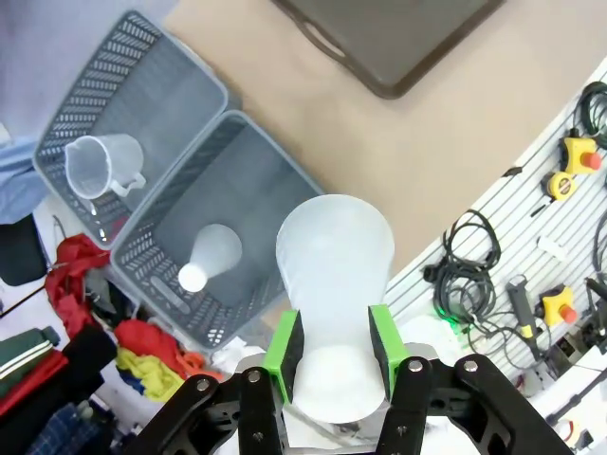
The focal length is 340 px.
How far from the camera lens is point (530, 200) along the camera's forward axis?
0.657 m

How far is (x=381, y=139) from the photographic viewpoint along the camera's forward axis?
51.8cm

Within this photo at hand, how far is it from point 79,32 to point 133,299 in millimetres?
1436

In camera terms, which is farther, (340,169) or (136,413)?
(136,413)

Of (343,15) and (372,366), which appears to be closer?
(372,366)

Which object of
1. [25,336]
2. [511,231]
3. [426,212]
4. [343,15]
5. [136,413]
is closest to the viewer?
[343,15]

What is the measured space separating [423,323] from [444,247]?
182 millimetres

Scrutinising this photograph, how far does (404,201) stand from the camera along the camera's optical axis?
545 mm

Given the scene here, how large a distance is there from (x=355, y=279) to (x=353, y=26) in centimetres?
44.8

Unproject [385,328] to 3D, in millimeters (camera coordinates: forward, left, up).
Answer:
(125, -30, -36)

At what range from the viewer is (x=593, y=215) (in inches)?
25.50

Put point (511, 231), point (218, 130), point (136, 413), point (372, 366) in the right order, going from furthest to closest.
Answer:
1. point (136, 413)
2. point (511, 231)
3. point (218, 130)
4. point (372, 366)

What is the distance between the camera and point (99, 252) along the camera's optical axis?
1514mm

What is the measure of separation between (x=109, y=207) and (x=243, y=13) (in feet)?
1.290

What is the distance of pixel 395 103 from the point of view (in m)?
0.499

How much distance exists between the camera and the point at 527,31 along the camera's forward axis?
17.02 inches

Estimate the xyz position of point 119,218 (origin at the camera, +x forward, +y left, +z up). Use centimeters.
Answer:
(53.6, 32.3, 2.5)

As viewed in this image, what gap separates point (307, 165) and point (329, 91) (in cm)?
12.2

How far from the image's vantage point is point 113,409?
200.6cm

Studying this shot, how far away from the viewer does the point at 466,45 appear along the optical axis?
0.456 m

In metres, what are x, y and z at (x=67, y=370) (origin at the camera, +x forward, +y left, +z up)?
(1.069, 0.957, -0.551)

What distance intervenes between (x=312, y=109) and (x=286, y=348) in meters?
0.454

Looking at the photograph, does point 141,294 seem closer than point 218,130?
No
